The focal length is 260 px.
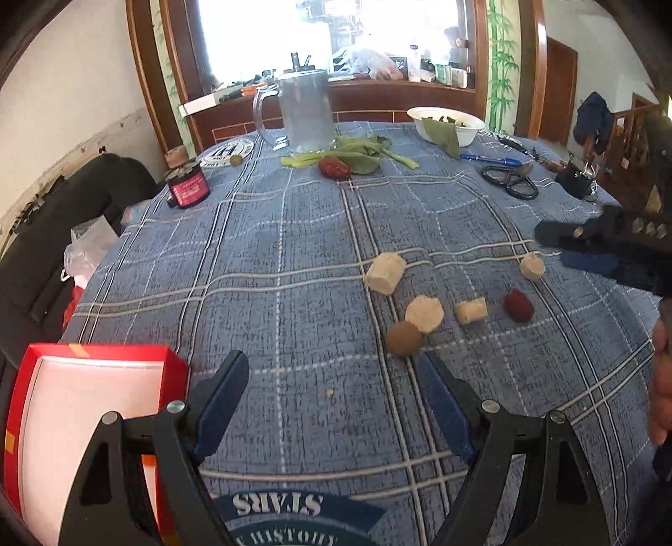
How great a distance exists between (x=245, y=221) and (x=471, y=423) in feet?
0.915

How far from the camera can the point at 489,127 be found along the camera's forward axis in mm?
808

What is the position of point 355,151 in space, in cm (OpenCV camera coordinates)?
(3.4, -20.2, 35.7)

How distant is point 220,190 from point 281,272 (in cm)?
22.7

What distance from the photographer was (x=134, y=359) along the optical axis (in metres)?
0.148

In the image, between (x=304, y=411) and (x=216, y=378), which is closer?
(x=216, y=378)

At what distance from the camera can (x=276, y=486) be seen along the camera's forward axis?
0.352 feet

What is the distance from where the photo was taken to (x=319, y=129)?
0.345 meters

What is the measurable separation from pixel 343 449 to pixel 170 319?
0.568 feet

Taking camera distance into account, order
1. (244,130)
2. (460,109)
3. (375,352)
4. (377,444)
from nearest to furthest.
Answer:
1. (377,444)
2. (375,352)
3. (460,109)
4. (244,130)

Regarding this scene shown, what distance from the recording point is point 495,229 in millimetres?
219

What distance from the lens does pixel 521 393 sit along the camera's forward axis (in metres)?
0.124

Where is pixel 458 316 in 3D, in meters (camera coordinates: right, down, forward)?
(0.086, 0.022, 0.163)

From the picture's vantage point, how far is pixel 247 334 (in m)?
0.177

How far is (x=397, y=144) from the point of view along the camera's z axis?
399mm

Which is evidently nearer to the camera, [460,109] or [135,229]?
[135,229]

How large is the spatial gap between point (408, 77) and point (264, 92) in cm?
69.7

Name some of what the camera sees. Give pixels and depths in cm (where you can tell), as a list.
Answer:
- red box [87,360]
- brown ball [402,338]: 14.7 cm
- blue plaid cloth [293,261]: 22.3 cm
- jug [304,111]: 32.0 cm
